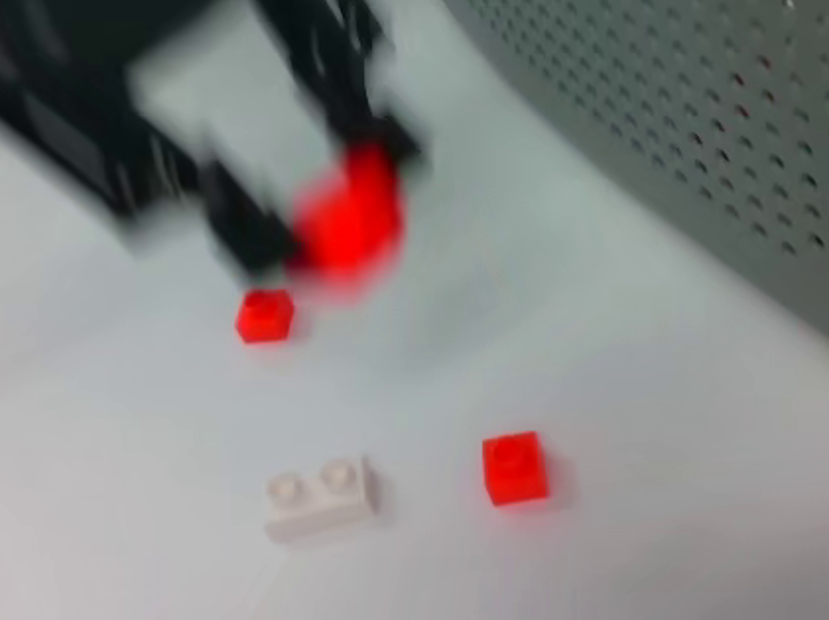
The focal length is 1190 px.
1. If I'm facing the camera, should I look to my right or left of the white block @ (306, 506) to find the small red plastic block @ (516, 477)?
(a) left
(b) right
a
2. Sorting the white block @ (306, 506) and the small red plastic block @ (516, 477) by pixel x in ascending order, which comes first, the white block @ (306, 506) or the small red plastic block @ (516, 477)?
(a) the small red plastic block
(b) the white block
b
